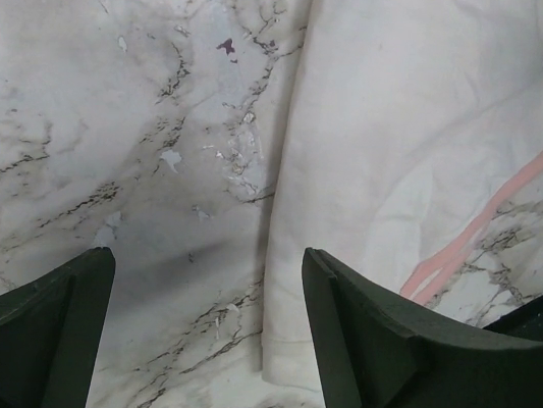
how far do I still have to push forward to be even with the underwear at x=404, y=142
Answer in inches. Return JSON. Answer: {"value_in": 2.7}
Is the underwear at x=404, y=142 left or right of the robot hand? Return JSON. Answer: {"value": "right"}
